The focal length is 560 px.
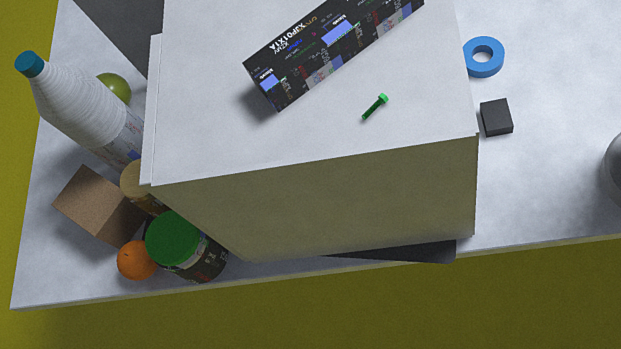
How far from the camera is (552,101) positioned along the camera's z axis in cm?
83.1

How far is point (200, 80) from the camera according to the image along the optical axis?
23.87 inches

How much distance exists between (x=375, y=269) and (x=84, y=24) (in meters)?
0.970

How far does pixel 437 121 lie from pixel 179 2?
34.1cm

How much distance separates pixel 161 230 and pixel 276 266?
0.176 meters

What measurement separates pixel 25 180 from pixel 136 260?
1.426 meters

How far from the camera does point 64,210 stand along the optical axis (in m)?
0.872

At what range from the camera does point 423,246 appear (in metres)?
0.793

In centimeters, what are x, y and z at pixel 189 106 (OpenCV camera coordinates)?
(-12.8, -7.1, 59.6)

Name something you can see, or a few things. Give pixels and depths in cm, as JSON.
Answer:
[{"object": "bottle", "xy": [84, 109], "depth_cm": 73.8}, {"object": "box", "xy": [100, 208], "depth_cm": 85.7}, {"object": "block", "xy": [496, 118], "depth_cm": 81.8}]

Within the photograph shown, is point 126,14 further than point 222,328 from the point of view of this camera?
No

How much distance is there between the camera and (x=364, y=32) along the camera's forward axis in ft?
1.802

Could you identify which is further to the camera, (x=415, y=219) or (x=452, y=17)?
(x=415, y=219)

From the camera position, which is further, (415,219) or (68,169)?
(68,169)

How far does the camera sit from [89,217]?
85.5 centimetres

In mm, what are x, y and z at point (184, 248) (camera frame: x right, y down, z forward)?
(-169, 99, 756)

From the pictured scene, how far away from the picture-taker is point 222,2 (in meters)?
0.644

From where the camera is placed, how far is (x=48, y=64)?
70.7 centimetres
